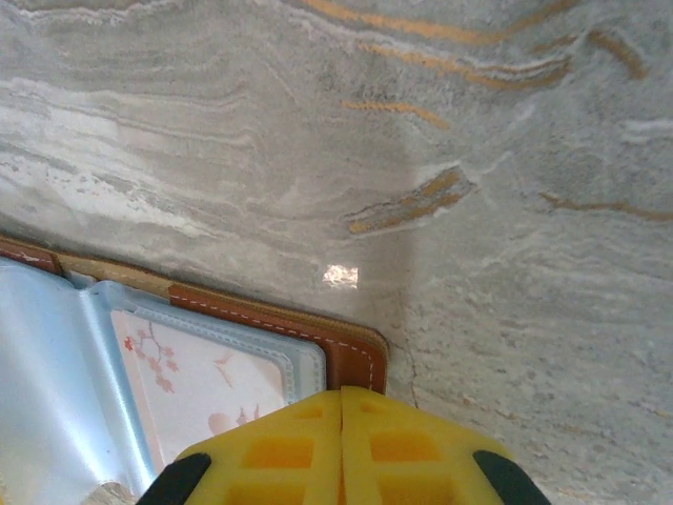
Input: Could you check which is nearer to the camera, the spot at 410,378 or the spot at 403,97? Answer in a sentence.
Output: It looks like the spot at 403,97 is nearer.
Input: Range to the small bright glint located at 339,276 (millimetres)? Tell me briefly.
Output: Around 84 millimetres.
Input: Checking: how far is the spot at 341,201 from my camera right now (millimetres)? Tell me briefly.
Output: Close to 77 millimetres.
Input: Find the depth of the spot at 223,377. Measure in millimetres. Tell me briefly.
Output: Depth: 100 millimetres.
